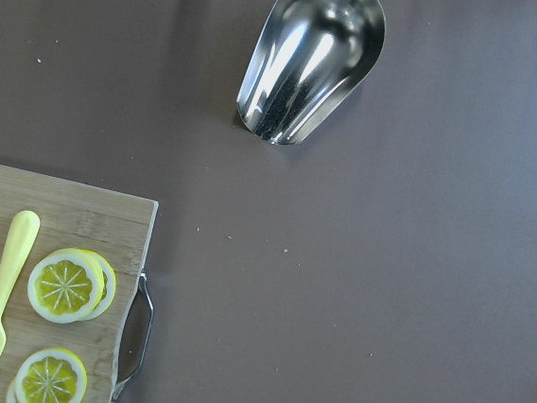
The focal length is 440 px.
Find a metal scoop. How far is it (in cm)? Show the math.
Location: (312, 53)
Edges: (265, 20), (374, 63)
Size in the image = √((374 − 265)² + (63 − 20)²) = 117 px
Physical size ≈ 9.8 cm
Distance from the camera = focal length × physical size ÷ size in the image = 440 × 9.8 ÷ 117 = 36.9 cm
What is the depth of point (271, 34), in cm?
36.6
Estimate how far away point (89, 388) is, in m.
0.370
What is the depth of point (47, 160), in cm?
38.8
